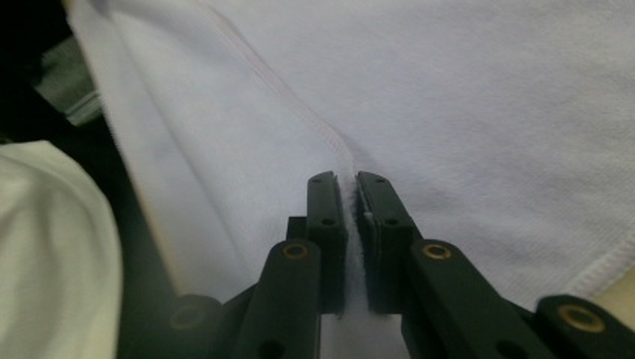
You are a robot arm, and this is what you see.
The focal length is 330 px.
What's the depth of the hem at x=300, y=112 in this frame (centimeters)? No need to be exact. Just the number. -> 15
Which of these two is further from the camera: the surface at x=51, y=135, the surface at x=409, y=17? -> surface at x=51, y=135
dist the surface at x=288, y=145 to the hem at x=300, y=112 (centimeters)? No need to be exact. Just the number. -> 2
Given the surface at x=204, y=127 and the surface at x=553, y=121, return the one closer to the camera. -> surface at x=553, y=121
